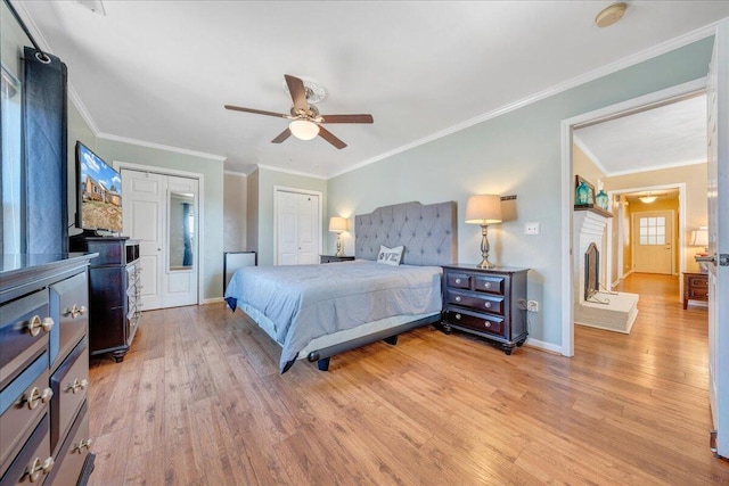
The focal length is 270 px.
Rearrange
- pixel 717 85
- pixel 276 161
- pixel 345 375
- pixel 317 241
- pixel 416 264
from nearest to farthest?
pixel 717 85, pixel 345 375, pixel 416 264, pixel 276 161, pixel 317 241

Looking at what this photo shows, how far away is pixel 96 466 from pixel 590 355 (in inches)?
136

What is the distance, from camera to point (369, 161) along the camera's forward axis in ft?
15.3

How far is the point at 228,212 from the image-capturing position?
545 centimetres

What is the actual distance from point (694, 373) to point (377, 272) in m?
2.57

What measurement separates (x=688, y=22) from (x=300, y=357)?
3.43 metres

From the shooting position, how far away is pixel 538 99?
2.61 meters

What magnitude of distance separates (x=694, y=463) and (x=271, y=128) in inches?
164

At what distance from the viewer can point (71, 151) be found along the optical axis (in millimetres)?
2824

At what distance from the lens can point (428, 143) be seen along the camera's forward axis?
367 cm

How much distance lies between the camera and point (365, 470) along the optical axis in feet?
4.09

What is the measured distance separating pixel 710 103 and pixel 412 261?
2.75 m

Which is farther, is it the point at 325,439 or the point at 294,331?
the point at 294,331

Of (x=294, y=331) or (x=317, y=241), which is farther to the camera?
(x=317, y=241)

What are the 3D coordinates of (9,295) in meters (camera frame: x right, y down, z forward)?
(-0.74, 0.11, 0.57)

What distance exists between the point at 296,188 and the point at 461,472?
4936 millimetres

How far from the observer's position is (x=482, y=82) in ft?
7.92

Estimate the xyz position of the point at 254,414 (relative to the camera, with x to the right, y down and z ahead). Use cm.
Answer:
(-66, 103, 163)

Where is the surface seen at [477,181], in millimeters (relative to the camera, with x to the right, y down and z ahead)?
(1302, -707, 3131)

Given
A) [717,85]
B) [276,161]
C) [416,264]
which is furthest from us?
[276,161]

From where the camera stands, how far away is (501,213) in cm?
287

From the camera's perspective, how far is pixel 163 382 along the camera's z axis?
6.48 feet

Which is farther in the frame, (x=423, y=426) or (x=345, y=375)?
(x=345, y=375)
